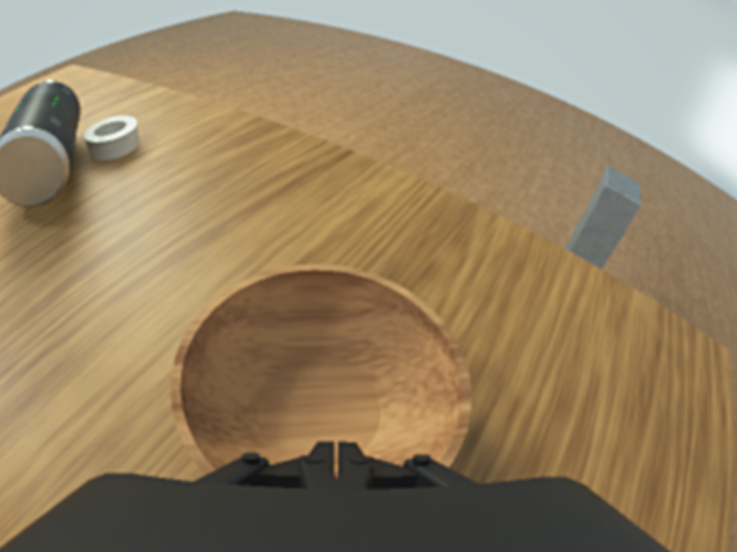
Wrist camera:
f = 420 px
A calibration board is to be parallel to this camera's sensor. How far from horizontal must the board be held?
46 deg.
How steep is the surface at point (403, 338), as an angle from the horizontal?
48 deg.
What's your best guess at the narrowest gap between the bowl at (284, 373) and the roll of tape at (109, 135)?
22 cm.
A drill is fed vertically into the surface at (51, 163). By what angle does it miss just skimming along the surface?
0 deg.
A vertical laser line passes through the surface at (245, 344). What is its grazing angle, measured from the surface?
51 deg.
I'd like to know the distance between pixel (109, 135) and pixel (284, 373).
29 cm.
